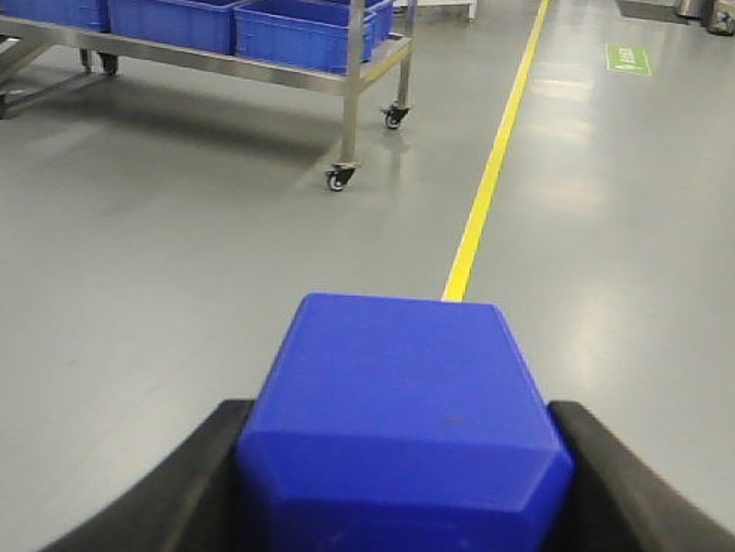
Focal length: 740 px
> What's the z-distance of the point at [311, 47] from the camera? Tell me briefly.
The estimated depth of the point at [311, 47] from the camera is 247.5 centimetres.
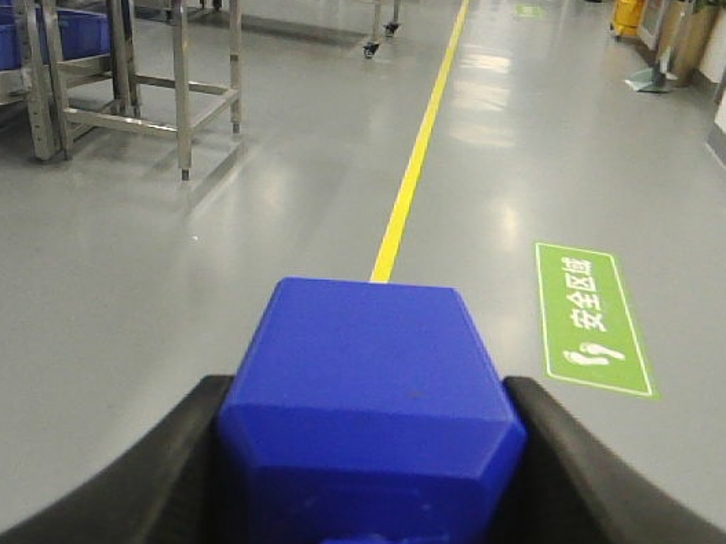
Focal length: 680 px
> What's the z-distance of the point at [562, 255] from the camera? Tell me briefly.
The estimated depth of the point at [562, 255] from the camera is 233.5 centimetres.
